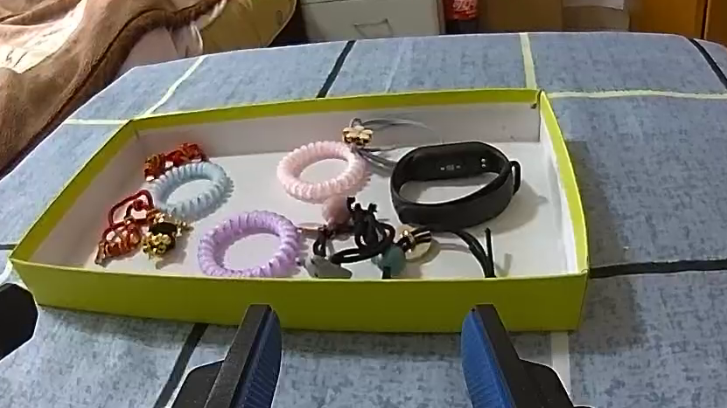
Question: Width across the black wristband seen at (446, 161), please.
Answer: Approximately 6.8 centimeters

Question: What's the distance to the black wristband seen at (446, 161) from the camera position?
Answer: Approximately 28.2 centimeters

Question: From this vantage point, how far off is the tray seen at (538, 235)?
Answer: Approximately 24.4 centimeters

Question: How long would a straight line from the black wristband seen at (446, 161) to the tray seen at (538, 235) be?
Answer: Approximately 6.5 centimeters

